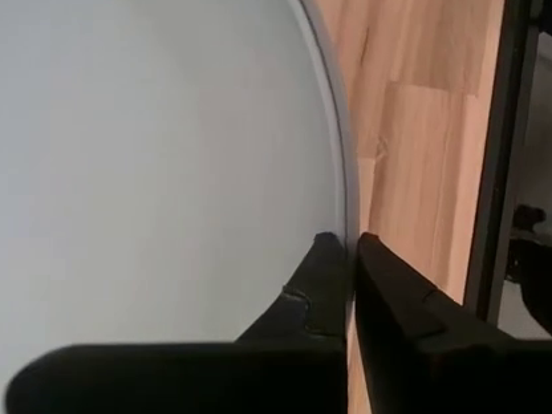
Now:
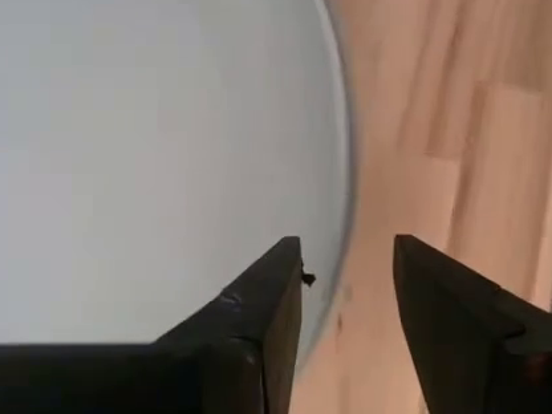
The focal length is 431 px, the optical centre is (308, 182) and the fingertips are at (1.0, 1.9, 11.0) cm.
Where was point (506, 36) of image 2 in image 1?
[413, 38]
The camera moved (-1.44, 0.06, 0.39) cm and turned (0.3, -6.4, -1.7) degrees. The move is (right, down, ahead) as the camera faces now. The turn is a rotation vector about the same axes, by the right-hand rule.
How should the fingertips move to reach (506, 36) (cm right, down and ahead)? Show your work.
Match in image 1: (413, 38)
Lens distortion: small
Corrected for the turn = (413, 38) rotated by (-0.3, 6.4, 1.7) degrees = (470, 40)
Shift in x = 470 - 506 = -36 px
Pixels from centre = 470 - 308 = 162 px
Depth = (focal length × move right - pixels from centre × move ahead) / shift = (431 × (-1.44) - 162 × 0.39) / (-36) = (-620.64 - 63.18) / (-36) = -683.82 / (-36) = 19.0 cm
Right of the camera = (x - centre x) × depth / focal length = (506 - 308) × 19.0 / 431 = 8.7 cm
Down from the camera = (y - centre y) × depth / focal length = (36 - 182) × 19.0 / 431 = -6.4 cm
From the fingertips = (right, down, depth) - fingertips = (8.7, -6.4, 19.0) - (1.0, 1.9, 11.0) = (7.7, -8.3, 8.0) cm
Is that point where the fingertips would close? no
